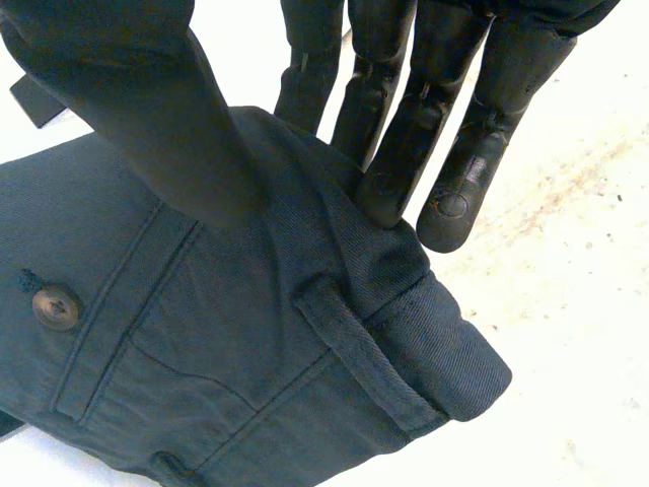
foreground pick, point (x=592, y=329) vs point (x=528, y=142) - point (x=592, y=329)
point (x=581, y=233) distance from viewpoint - 59.9 centimeters
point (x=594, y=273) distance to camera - 58.2 centimeters
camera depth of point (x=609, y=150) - 59.2 centimeters
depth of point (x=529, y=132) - 66.4 centimeters
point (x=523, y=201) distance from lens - 65.4 centimeters
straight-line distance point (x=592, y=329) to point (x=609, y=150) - 26.6 centimeters
